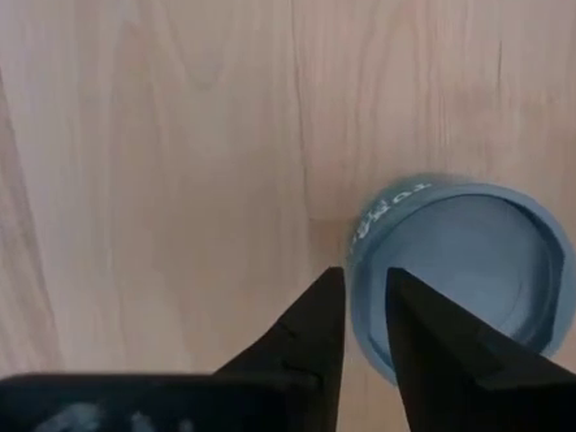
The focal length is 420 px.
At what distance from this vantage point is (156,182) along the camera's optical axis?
0.15m

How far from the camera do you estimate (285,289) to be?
0.495 feet

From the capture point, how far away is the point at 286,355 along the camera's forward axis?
59 mm

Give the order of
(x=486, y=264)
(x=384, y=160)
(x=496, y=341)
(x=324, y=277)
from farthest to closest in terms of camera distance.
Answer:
(x=384, y=160)
(x=486, y=264)
(x=324, y=277)
(x=496, y=341)

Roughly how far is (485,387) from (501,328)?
0.266ft

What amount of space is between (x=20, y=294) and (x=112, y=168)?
5.8 centimetres

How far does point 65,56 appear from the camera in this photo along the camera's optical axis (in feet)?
0.46

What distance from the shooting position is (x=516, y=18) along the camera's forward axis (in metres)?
0.13

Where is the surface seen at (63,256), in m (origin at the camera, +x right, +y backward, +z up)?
(-0.078, -0.154, -0.014)

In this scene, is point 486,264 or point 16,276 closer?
point 486,264

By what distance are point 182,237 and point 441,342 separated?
0.343ft

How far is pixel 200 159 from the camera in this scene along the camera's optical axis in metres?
0.14

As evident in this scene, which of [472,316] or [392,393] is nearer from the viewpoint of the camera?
[472,316]

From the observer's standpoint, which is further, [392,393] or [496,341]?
[392,393]

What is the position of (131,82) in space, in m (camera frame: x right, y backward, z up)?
(-0.050, -0.139, 0.043)

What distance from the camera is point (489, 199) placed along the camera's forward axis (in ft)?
0.36

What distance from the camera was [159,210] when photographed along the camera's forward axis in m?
0.15

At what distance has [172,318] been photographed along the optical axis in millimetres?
156

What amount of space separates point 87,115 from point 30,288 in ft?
0.21

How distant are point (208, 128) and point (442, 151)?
78mm

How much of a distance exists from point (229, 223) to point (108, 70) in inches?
2.43

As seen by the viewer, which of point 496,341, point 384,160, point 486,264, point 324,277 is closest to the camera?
point 496,341

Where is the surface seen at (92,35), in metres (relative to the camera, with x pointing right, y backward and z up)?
(-0.061, -0.137, 0.057)
